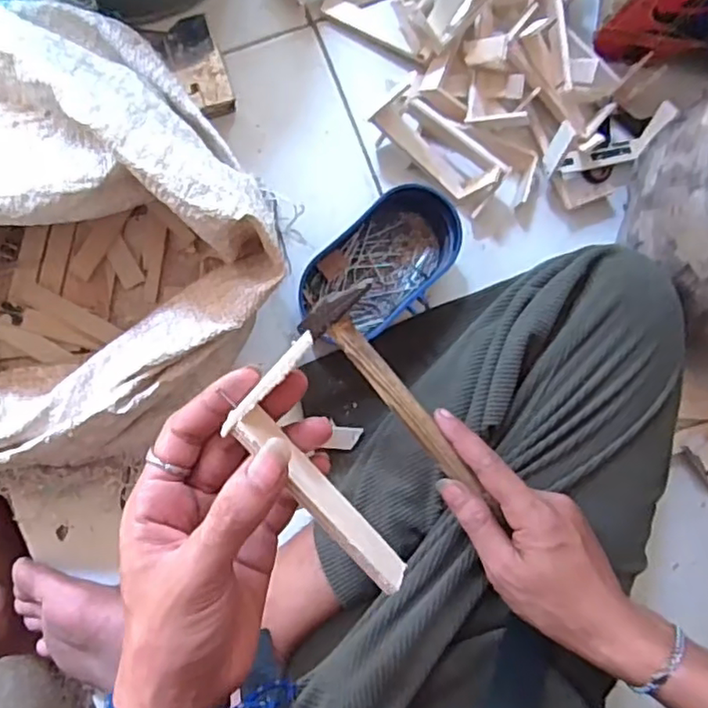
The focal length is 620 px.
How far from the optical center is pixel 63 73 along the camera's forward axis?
0.351m

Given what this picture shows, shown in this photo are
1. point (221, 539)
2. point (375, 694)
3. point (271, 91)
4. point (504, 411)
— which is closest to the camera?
point (221, 539)

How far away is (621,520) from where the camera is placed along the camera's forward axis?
46.6 cm

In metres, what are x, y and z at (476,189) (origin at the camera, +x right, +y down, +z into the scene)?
(0.106, -0.144, 0.569)

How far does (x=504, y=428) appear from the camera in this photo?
0.464 metres

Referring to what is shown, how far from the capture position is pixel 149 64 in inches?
18.06

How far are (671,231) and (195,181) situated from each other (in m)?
0.366

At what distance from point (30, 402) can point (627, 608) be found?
1.361 ft

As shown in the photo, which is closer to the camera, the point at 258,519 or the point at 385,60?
the point at 258,519

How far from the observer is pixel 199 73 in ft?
1.724

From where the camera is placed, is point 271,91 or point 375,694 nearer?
point 375,694

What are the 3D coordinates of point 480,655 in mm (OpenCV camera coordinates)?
(86, 208, 427)

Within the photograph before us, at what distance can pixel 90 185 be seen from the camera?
365 millimetres

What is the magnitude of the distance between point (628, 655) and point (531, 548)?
7.8 cm

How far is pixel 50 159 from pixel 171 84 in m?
0.135

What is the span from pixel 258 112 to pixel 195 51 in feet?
0.230

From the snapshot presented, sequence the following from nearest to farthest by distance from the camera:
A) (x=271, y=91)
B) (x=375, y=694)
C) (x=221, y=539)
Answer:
(x=221, y=539) → (x=375, y=694) → (x=271, y=91)

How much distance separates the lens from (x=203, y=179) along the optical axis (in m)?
0.368

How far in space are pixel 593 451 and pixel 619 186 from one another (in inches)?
10.75

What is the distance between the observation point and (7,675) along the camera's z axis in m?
0.588

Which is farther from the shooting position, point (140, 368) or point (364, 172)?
point (364, 172)

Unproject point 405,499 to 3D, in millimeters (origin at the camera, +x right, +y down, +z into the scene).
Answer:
(39, 114, 482)

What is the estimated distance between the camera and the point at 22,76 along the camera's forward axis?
1.151ft
